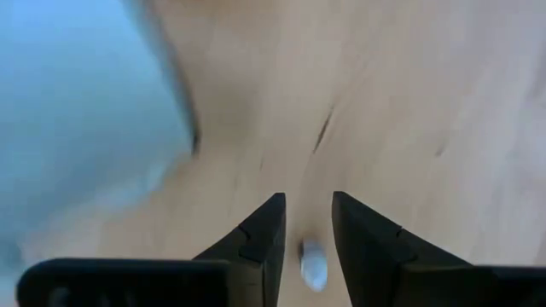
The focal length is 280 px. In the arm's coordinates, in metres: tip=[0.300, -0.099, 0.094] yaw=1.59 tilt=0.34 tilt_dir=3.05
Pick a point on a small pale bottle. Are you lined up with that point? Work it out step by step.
Small pale bottle: pixel (313, 262)
Going straight down, the gripper lands at: (283, 178)
Offset right in the image: about 0.023 m
Offset up in the image: about -0.066 m
Image right, in the arm's axes = (cos(yaw), sin(yaw)) = (cos(1.59), sin(1.59)) = (-0.019, 1.000)
Image up, in the arm's axes = (-sin(yaw), cos(yaw)) = (-1.000, -0.019)
Move = offset right * image right + offset up * image up = 0.023 * (-0.019, 1.000) + (-0.066) * (-1.000, -0.019) = (0.066, 0.024) m
Target = tip + move = (0.300, -0.099) + (0.066, 0.024) = (0.366, -0.075) m
Distance to move = sqrt(0.066^2 + 0.024^2) = 0.070 m
Lined up (within 0.02 m)? 0.070 >= 0.02, so no
